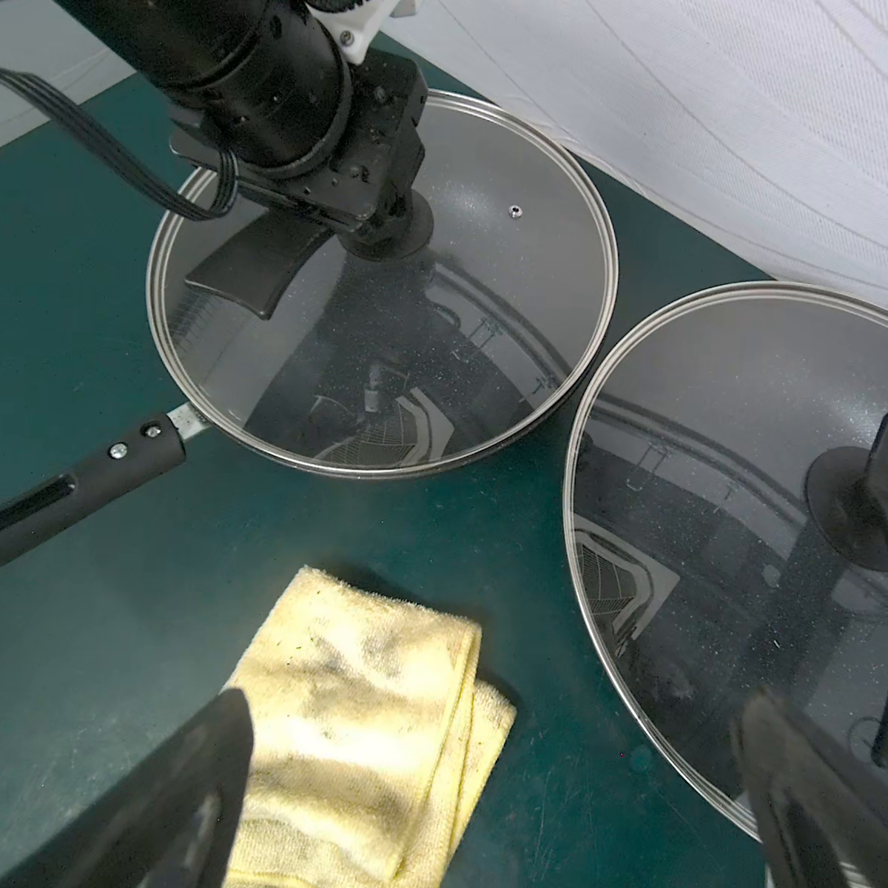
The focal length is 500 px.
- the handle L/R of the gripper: Left
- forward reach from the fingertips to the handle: 17.7cm
